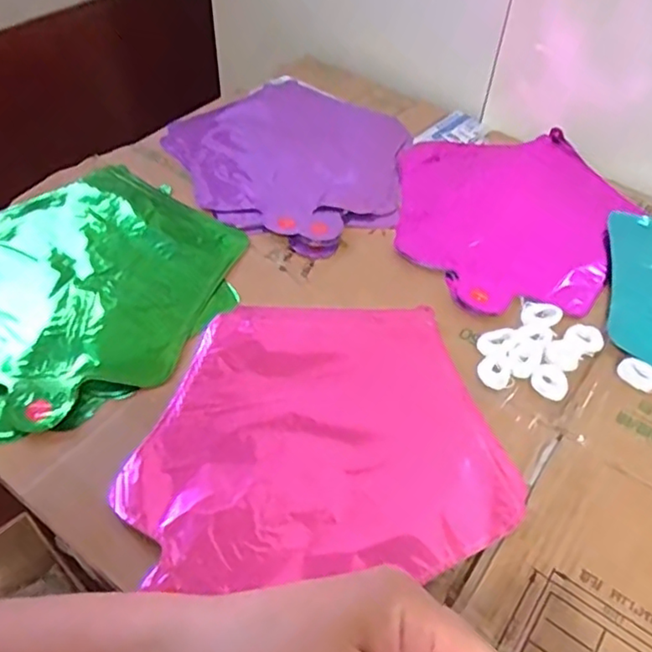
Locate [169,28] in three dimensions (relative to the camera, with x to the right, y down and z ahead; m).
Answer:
(-0.277, -0.528, 1.102)

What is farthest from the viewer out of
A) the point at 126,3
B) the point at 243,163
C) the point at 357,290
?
the point at 126,3

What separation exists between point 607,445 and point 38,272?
439 mm

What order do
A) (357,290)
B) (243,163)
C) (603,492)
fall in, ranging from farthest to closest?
(243,163)
(357,290)
(603,492)

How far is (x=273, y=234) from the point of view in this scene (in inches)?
21.34

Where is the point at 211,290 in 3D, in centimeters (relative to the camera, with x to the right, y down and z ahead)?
(-9.0, -2.8, 49.1)

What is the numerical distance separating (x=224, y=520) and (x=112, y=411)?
0.116 metres

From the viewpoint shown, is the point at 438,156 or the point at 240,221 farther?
the point at 438,156

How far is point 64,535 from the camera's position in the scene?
36.6cm

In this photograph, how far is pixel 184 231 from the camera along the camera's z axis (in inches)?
21.19

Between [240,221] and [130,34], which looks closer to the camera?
[240,221]

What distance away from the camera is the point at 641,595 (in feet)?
1.151

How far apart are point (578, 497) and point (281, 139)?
1.427 ft

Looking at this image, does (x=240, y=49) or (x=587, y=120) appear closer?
(x=587, y=120)

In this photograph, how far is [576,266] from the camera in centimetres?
53.3

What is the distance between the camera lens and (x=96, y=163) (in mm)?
604

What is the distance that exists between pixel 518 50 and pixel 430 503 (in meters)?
0.499

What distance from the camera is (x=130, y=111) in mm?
1184

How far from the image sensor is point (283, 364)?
0.441m

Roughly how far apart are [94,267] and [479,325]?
0.311 m

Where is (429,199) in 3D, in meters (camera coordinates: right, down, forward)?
(0.097, -0.119, 0.585)

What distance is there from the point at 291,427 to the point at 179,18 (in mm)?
949

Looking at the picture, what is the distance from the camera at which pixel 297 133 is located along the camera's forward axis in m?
0.641
